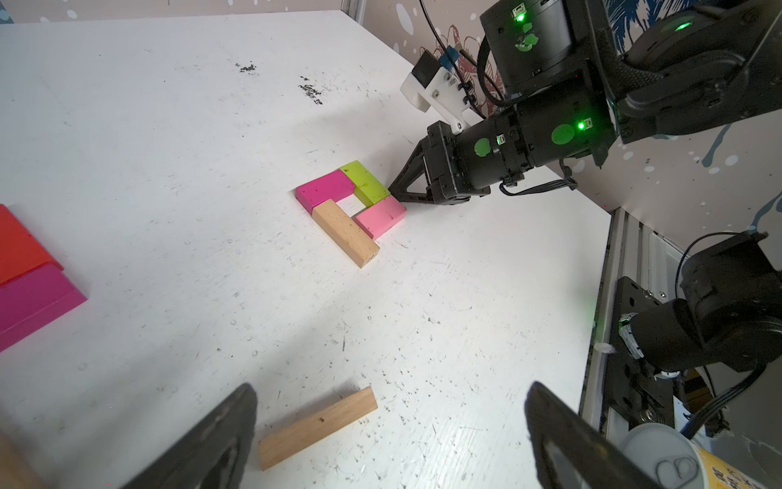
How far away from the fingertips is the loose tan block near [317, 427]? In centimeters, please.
Distance is 10.9 cm.
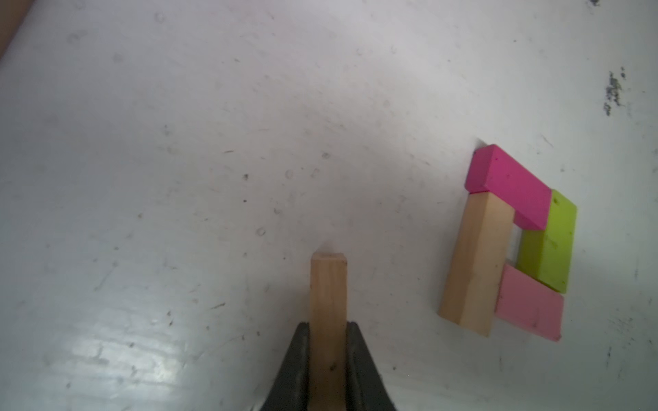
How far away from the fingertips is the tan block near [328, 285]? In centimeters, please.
Distance is 2.2 cm.
